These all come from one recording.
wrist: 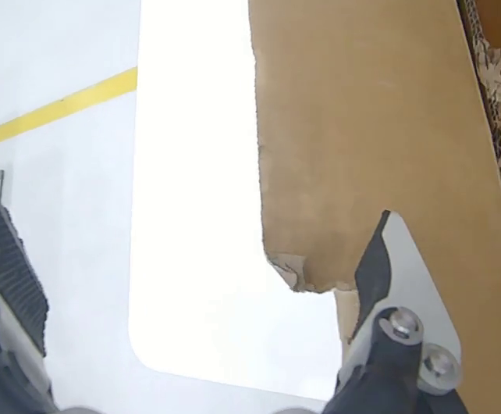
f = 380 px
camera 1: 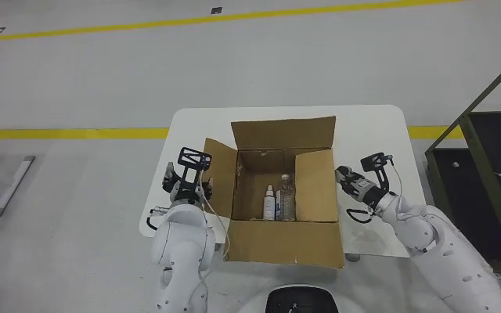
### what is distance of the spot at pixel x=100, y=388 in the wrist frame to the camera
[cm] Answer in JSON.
{"value_cm": 121.0}

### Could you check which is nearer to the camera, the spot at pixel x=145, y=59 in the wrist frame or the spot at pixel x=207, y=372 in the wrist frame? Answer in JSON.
{"value": "spot at pixel x=207, y=372 in the wrist frame"}

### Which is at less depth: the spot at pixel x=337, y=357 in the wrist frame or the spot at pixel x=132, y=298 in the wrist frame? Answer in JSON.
{"value": "spot at pixel x=337, y=357 in the wrist frame"}

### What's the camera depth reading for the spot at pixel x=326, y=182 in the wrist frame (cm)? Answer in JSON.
{"value_cm": 14.7}

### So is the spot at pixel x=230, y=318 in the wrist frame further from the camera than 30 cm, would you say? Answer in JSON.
{"value": true}

